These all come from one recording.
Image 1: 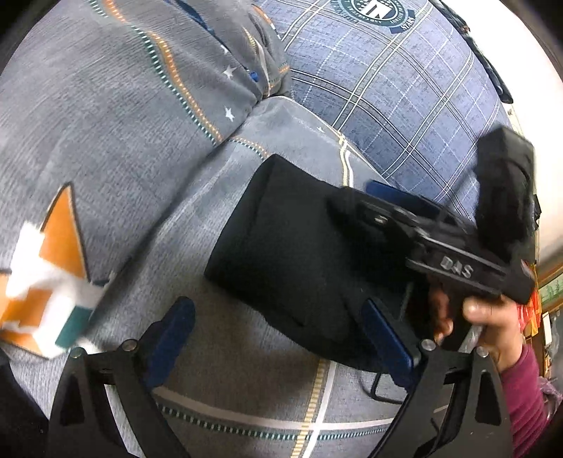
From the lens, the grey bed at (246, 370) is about 4 in away.
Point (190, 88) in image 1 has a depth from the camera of 4 in.
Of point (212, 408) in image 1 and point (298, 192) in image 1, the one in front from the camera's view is point (212, 408) in image 1.
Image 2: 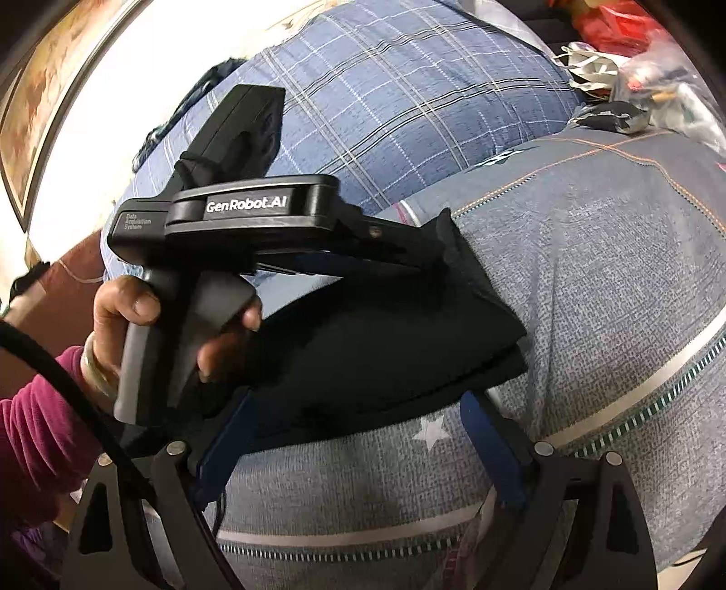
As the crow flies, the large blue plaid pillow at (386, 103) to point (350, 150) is 4 in.
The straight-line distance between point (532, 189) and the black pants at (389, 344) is 7 in.
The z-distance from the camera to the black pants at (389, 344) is 5 in.
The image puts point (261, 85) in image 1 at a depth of 10 in.
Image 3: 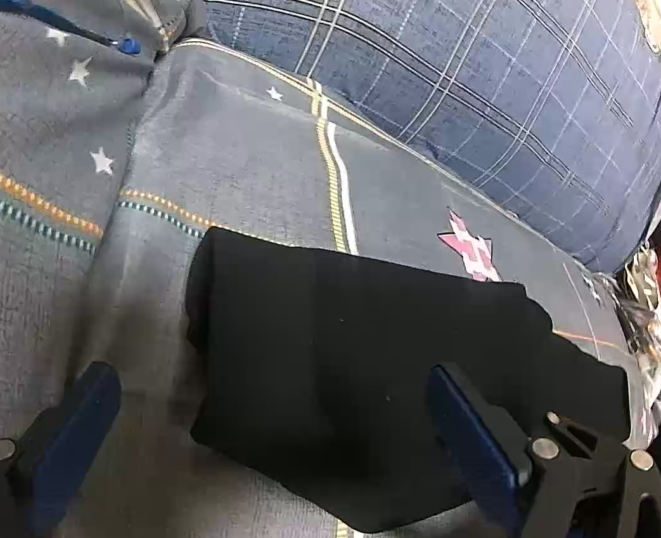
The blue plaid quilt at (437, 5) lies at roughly 13 in from the camera.
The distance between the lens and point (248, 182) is 10 in.
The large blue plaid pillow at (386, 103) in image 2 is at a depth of 14 in.
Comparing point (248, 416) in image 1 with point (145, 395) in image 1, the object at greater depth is point (248, 416) in image 1.
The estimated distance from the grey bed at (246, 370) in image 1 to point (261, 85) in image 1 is 13 in.
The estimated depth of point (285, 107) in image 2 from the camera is 15 in.
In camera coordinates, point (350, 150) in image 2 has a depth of 16 in.
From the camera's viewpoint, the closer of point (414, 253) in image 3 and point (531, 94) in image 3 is point (414, 253) in image 3.
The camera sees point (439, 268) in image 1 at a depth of 4 in.
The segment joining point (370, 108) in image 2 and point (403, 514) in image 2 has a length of 20 in.
